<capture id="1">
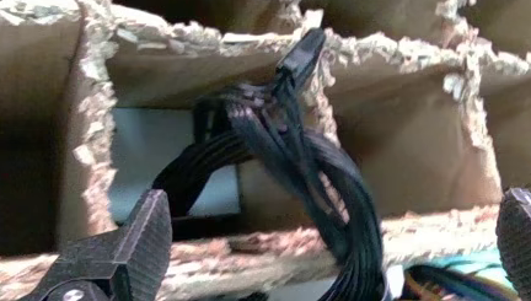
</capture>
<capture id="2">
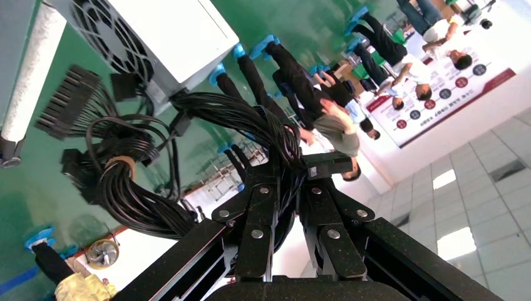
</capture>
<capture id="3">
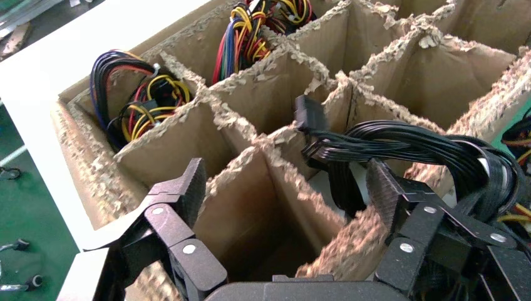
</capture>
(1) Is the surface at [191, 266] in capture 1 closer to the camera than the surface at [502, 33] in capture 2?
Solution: yes
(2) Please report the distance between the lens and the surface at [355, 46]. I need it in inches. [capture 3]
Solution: 12.4
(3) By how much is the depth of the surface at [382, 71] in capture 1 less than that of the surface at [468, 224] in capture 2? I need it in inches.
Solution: 133.0
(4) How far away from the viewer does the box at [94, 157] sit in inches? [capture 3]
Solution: 8.0
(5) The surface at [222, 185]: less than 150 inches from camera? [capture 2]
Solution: no
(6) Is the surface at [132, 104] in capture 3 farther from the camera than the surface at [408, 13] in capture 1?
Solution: no
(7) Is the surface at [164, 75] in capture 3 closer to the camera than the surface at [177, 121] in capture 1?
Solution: yes
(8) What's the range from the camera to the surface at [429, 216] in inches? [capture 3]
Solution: 3.7
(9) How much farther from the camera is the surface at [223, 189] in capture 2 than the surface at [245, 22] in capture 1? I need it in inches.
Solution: 192.9
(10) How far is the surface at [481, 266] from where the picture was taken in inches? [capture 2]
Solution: 118.2
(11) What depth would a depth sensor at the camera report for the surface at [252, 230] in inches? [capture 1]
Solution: 12.3
